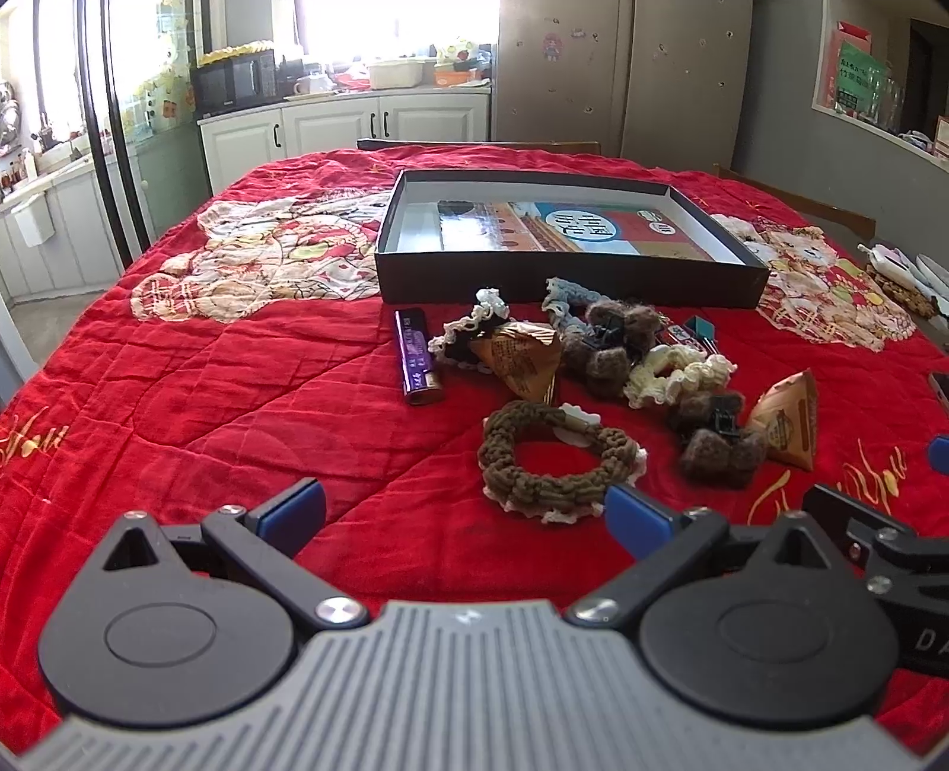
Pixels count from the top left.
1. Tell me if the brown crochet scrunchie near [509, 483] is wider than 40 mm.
yes
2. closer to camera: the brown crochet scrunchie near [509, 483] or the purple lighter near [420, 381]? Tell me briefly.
the brown crochet scrunchie
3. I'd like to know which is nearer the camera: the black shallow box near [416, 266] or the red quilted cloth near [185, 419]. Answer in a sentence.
The red quilted cloth is closest.
